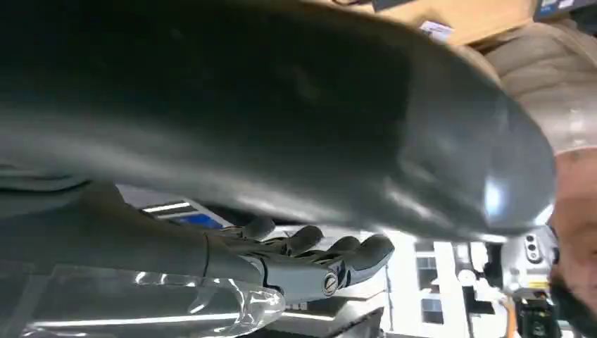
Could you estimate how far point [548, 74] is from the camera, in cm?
About 67.8 centimetres.
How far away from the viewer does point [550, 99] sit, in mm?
About 669 millimetres.
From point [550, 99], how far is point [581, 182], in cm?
About 19.0 centimetres.
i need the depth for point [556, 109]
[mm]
About 663 millimetres.
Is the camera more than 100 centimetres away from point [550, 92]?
Nope.
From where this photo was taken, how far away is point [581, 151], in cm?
About 65.1 centimetres.
